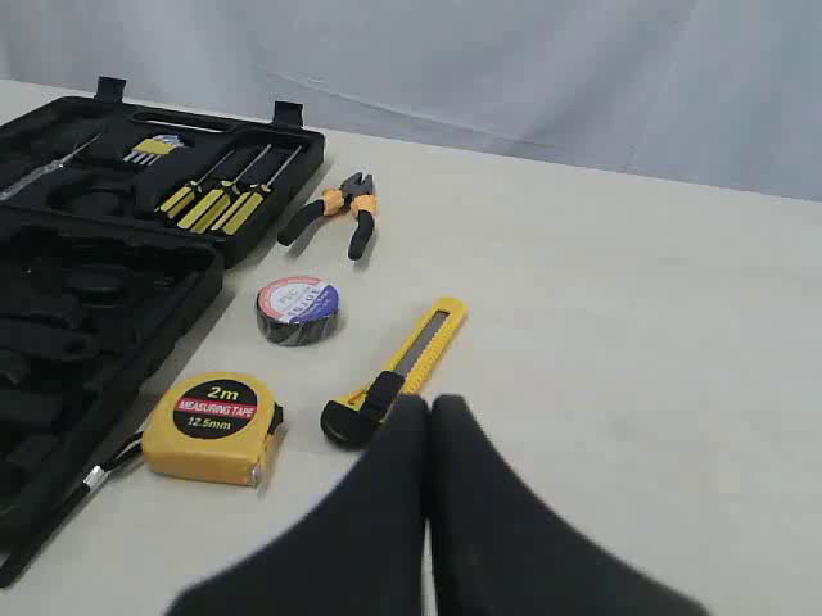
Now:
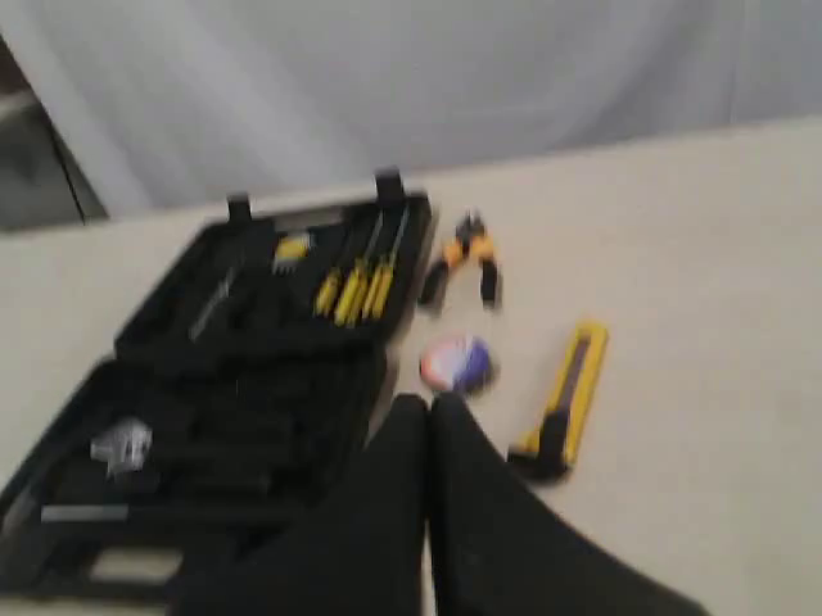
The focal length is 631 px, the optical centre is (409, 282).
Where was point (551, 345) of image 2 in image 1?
[407, 313]
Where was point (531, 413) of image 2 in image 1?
[364, 371]
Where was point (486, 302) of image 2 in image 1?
[352, 255]
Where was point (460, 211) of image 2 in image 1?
[354, 169]
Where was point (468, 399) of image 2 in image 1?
[300, 343]
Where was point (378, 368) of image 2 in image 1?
[207, 288]
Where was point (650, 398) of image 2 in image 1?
[491, 385]
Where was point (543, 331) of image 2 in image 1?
[403, 298]
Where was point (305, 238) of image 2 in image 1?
[176, 138]
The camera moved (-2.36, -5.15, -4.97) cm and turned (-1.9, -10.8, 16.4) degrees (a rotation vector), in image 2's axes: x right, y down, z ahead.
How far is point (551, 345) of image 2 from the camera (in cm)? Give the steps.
In image 1: (407, 313)
Lens distortion: small
Without the rotation = (407, 313) rotated by (1.9, 10.8, -16.4) degrees = (532, 275)
Shift in y = 275 − 345 = -70 px
Pixels from centre = 275 − 282 = -7 px
Depth = (focal length × move down − pixels from centre × move ahead) ÷ shift = (631 × (-5.15) − (-7) × (-4.97)) ÷ (-70) = (-3249.65 − 34.79) ÷ (-70) = -3284.44 ÷ (-70) = 46.9 cm
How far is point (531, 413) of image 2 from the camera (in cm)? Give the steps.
In image 1: (364, 371)
Lens distortion: small
Without the rotation = (364, 371) rotated by (1.9, 10.8, -16.4) degrees = (506, 343)
Shift in y = 343 − 413 = -70 px
Pixels from centre = 343 − 282 = 61 px
Depth = (focal length × move down − pixels from centre × move ahead) ÷ shift = (631 × (-5.15) − 61 × (-4.97)) ÷ (-70) = (-3249.65 − (-303.17)) ÷ (-70) = -2946.48 ÷ (-70) = 42.1 cm
